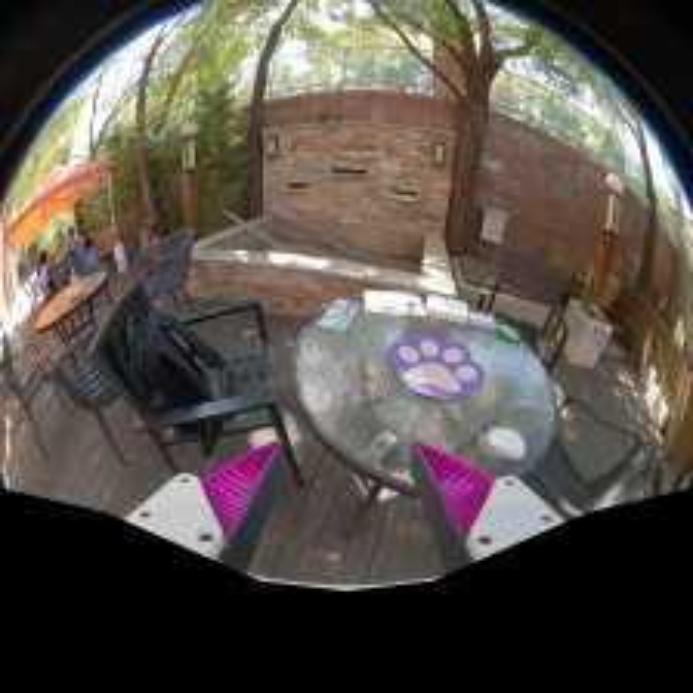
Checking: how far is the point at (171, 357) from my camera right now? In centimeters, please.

64.9 cm

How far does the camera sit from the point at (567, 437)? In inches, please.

50.8 in

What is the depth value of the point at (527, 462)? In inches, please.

17.9 in

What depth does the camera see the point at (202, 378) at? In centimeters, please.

97.4 cm

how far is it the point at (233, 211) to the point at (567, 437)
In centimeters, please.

443.8 cm

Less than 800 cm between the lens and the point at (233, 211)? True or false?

true

